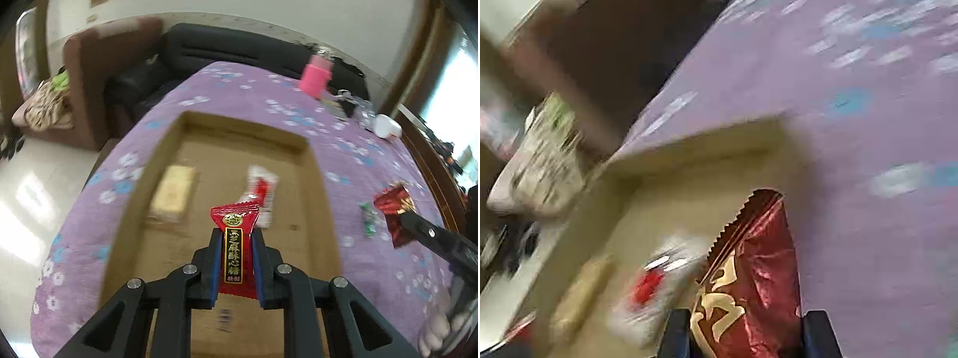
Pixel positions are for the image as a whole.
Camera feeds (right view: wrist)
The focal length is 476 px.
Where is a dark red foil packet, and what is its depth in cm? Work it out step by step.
Position in the image: (750, 323)
Edge pixels: (690, 318), (799, 321)
Size in pixels = sqrt((799 - 690)^2 + (321 - 318)^2) = 109 px
Actual size ≈ 2.6 cm
Depth = focal length * actual size / size in pixels = 476 * 2.6 / 109 = 11.4 cm
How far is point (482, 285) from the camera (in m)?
2.826
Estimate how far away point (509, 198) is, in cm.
227.6
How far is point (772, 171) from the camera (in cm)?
26.5
